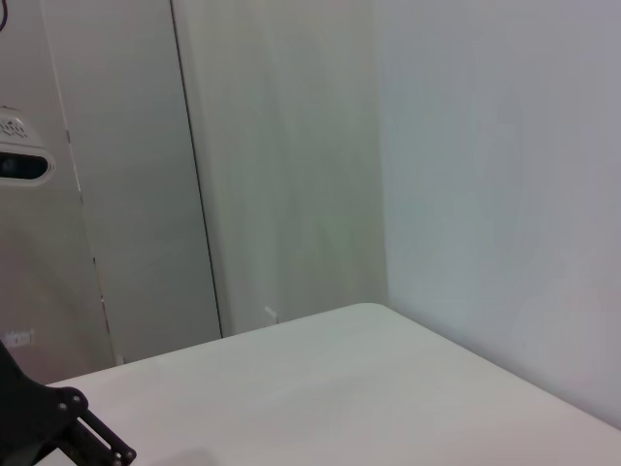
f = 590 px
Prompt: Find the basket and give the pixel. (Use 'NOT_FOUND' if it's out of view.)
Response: NOT_FOUND

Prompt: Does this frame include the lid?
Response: No.

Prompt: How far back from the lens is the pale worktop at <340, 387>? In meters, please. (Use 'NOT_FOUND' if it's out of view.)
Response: Around 0.593 meters.

